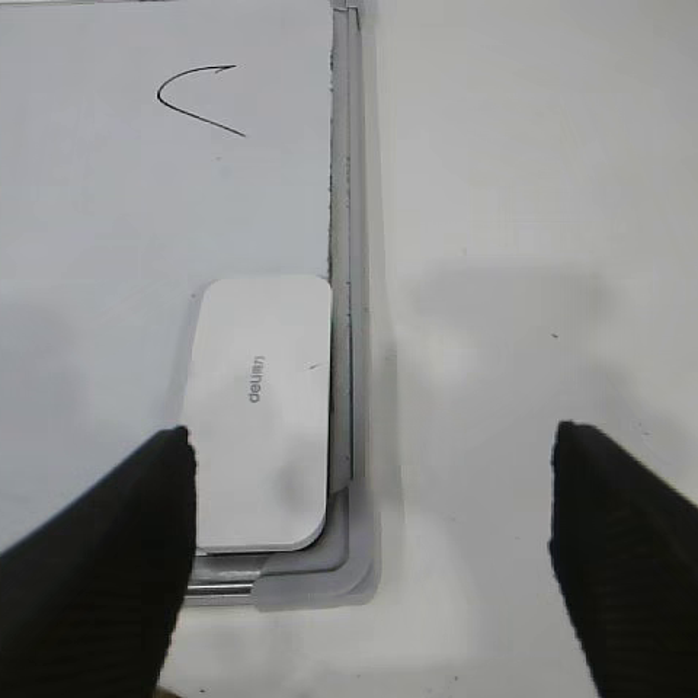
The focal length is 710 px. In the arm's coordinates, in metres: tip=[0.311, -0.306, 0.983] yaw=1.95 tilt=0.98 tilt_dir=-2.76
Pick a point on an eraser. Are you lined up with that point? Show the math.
Eraser: pixel (263, 413)
Going straight down, the gripper lands at: (365, 639)
Gap right in the picture ~ -0.041 m
Gap up in the picture ~ 0.082 m
Picture right, in the arm's axes = (cos(yaw), sin(yaw)) = (cos(1.95), sin(1.95)) = (-0.370, 0.929)
Picture up, in the arm's axes = (-sin(yaw), cos(yaw)) = (-0.929, -0.370)
Move = gap right * picture right + gap up * picture up = -0.041 * (-0.370, 0.929) + 0.082 * (-0.929, -0.370) = (-0.061, -0.068) m
Target = tip + move = (0.311, -0.306) + (-0.061, -0.068) = (0.250, -0.374) m
Length of the move = sqrt((-0.061)**2 + (-0.068)**2) = 0.091 m
Lined up (within 0.02 m)? 0.091 >= 0.02, so no
